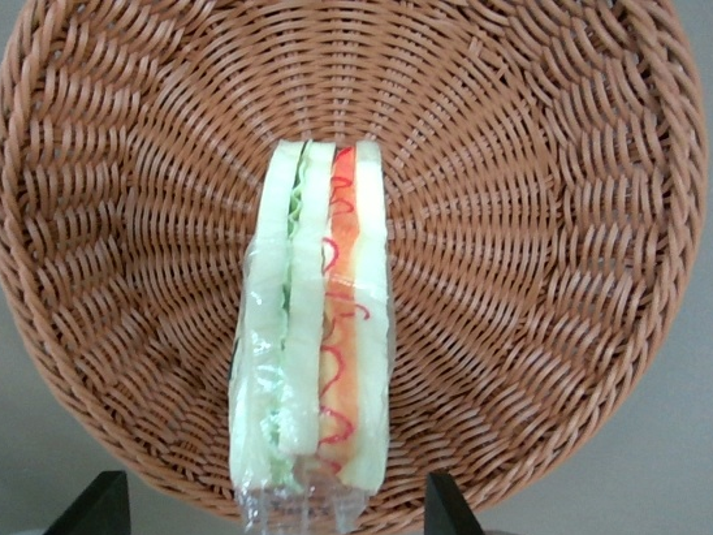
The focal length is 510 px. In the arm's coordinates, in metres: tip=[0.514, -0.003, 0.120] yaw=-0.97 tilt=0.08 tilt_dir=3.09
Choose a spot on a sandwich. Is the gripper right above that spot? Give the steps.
Sandwich: at (314, 327)
Going straight down, the gripper lands at: (280, 480)
Gap right in the image ≈ 0.010 m
Gap up in the image ≈ 0.046 m
Image right, in the arm's axes = (cos(yaw), sin(yaw)) = (cos(-0.97), sin(-0.97)) = (0.565, -0.825)
Image up, in the arm's axes = (-sin(yaw), cos(yaw)) = (0.825, 0.565)
Move = gap right × image right + gap up × image up = 0.010 × (0.565, -0.825) + 0.046 × (0.825, 0.565) = (0.044, 0.018) m
Target = tip + move = (0.514, -0.003) + (0.044, 0.018) = (0.558, 0.015) m
Distance to move = √(0.044² + 0.018²) = 0.048 m
Lined up (within 0.02 m)? 0.048 ≥ 0.02, so no
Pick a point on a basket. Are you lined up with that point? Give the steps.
Basket: at (94, 195)
Going straight down, the gripper lands at: (280, 480)
Gap right in the image ≈ -0.098 m
Gap up in the image ≈ 0.091 m
Image right, in the arm's axes = (cos(yaw), sin(yaw)) = (cos(-0.97), sin(-0.97)) = (0.565, -0.825)
Image up, in the arm's axes = (-sin(yaw), cos(yaw)) = (0.825, 0.565)
Move = gap right × image right + gap up × image up = -0.098 × (0.565, -0.825) + 0.091 × (0.825, 0.565) = (0.020, 0.132) m
Target = tip + move = (0.514, -0.003) + (0.020, 0.132) = (0.534, 0.129) m
Distance to move = √(0.020² + 0.132²) = 0.134 m
Lined up (within 0.02 m)? 0.134 ≥ 0.02, so no
